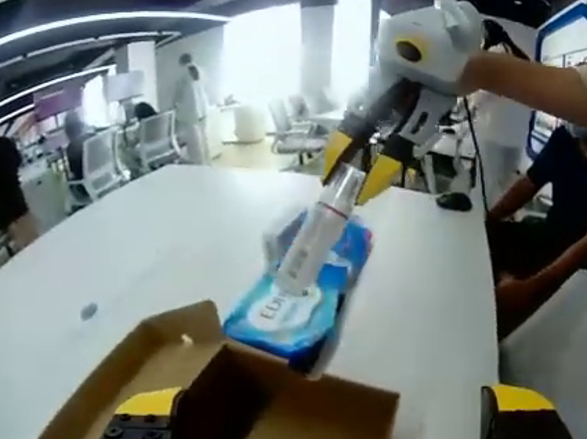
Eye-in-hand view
> In a y-up frame laid over the photo, is the y component of the offset vector from the soft blue wipes pack toward the small spray bottle at (322, 227) negative or positive?
positive
> Taking the top-left corner as the origin, which would have the maximum y pixel coordinate, the soft blue wipes pack or the small spray bottle at (322, 227)?
the soft blue wipes pack
